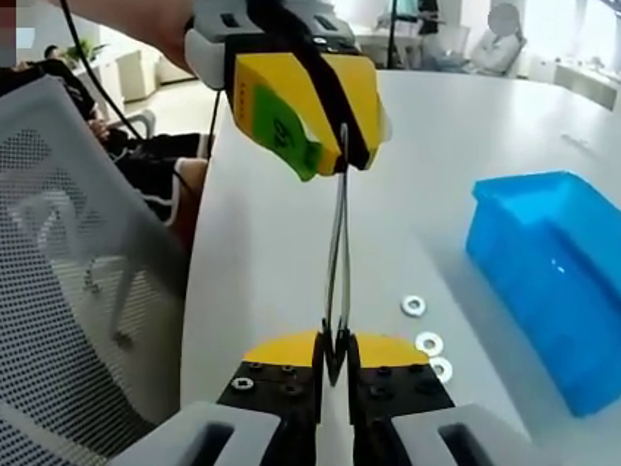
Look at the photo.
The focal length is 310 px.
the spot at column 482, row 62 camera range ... 1.613 m.
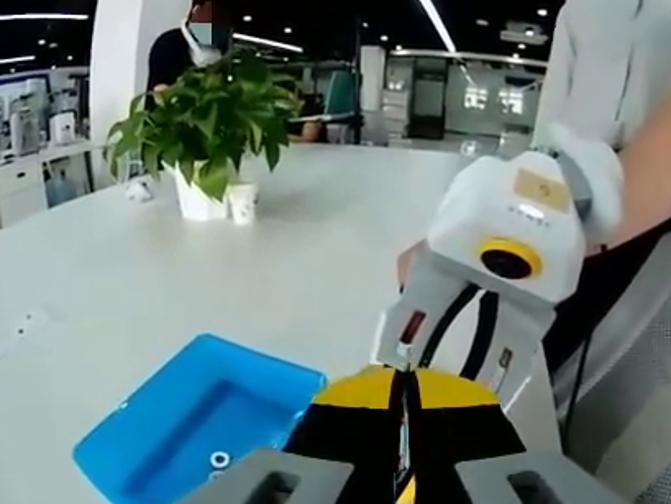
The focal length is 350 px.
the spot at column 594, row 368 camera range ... 0.276 m.
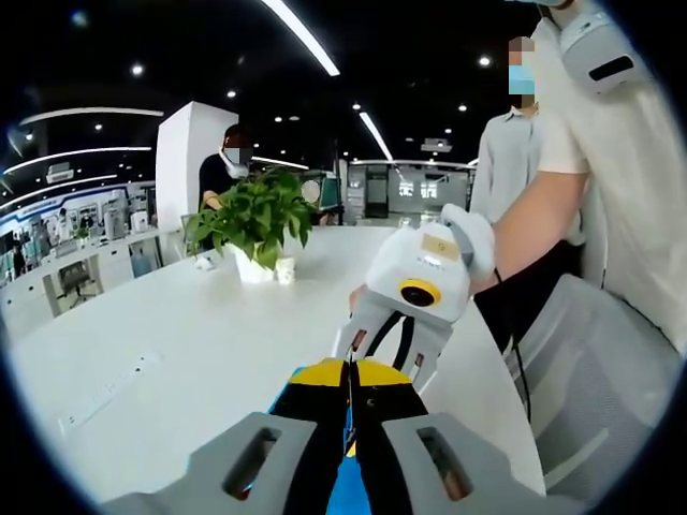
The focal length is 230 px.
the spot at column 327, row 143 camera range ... 1.731 m.
